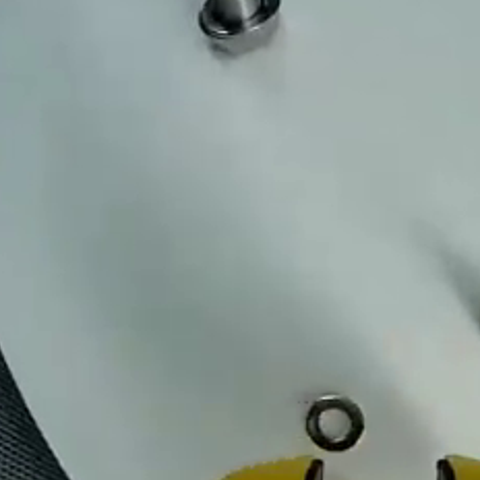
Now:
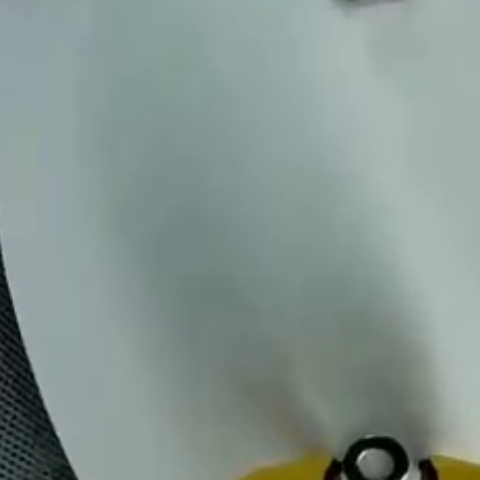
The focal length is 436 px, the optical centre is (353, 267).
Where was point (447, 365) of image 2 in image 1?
[372, 324]
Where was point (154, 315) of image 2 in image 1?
[125, 344]
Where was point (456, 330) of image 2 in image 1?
[371, 293]
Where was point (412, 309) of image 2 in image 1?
[330, 285]
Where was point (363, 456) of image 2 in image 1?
[321, 418]
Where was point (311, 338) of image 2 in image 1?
[253, 329]
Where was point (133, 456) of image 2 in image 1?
[132, 472]
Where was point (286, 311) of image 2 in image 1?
[228, 312]
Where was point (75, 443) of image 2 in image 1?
[82, 475]
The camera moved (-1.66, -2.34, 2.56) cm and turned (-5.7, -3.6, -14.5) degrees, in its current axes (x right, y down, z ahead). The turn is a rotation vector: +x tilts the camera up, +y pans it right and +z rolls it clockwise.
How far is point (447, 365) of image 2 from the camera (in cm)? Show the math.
In image 1: (372, 324)
Lens distortion: small
With the camera's turn undone = (372, 324) rotated by (5.7, 3.6, 14.5) degrees = (390, 287)
Disparity in y = 287 - 365 = -78 px
Pixels from centre = 287 - 267 = 20 px
Depth = (focal length · move down - pixels from centre · move ahead) / disparity = (436 · (-2.34) - 20 · 2.56) / (-78) = (-1020.24 - 51.2) / (-78) = -1071.44 / (-78) = 13.7 cm
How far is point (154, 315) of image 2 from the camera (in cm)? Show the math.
In image 1: (125, 344)
Lens distortion: too large to triangulate
Estimated depth ≈ 13.3 cm
